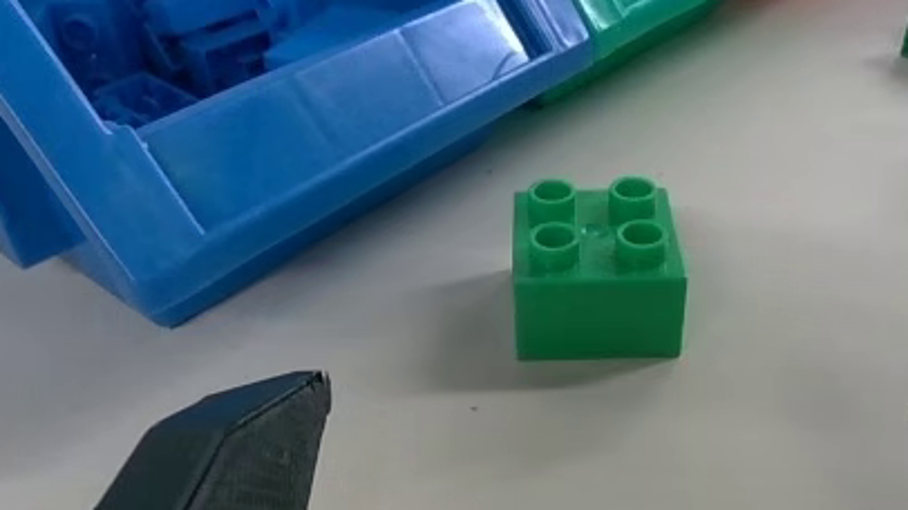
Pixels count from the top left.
[INFO] width of the green block: 0.031 meters
